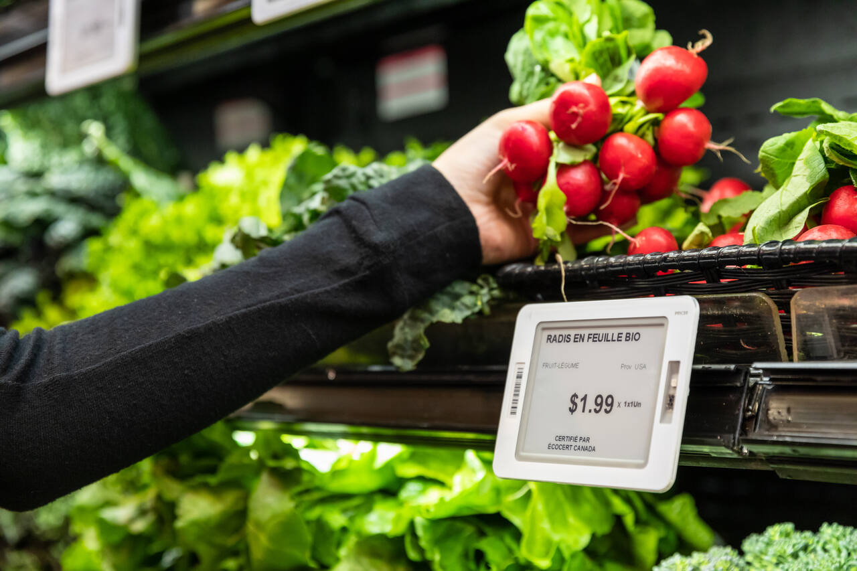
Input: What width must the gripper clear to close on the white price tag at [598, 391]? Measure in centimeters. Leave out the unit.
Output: 11.3
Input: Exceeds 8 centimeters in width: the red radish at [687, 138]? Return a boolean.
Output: false
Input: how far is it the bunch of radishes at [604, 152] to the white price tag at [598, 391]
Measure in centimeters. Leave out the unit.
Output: 17.2
